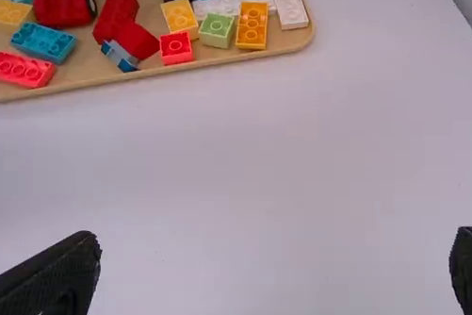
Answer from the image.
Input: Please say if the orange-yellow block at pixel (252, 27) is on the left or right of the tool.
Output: Left
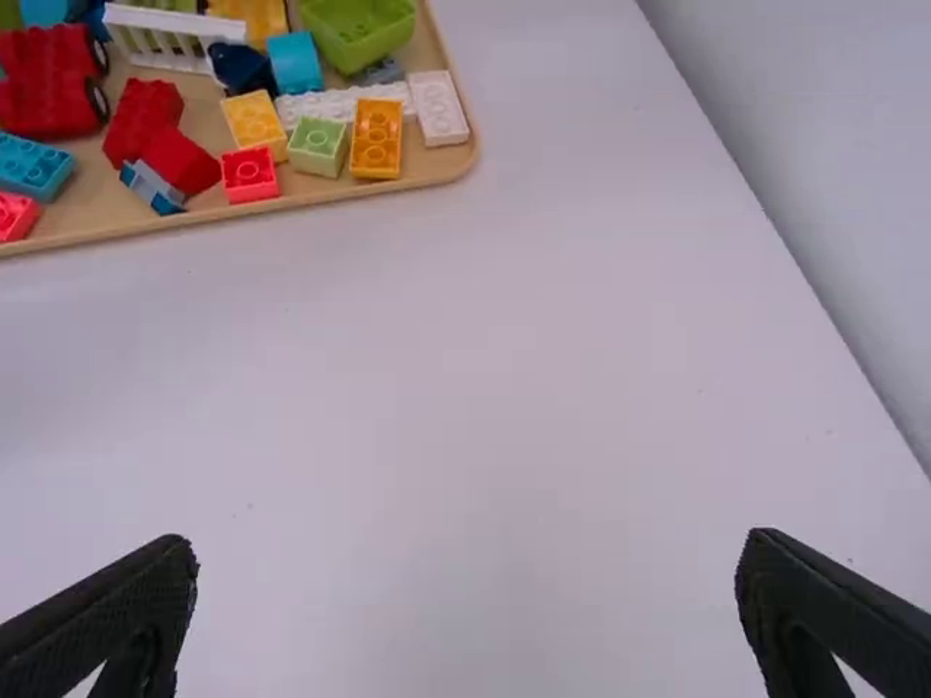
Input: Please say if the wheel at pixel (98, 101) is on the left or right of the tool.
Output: Left
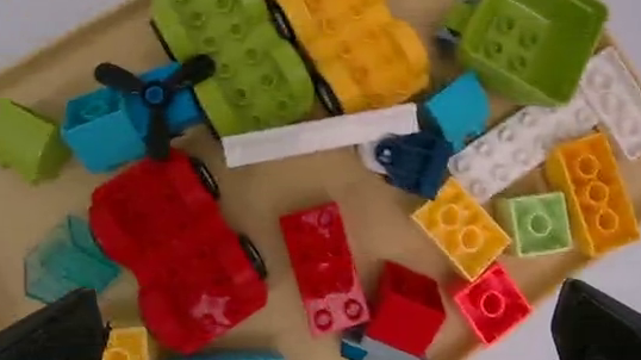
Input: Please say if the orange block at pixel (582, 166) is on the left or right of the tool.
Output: Right
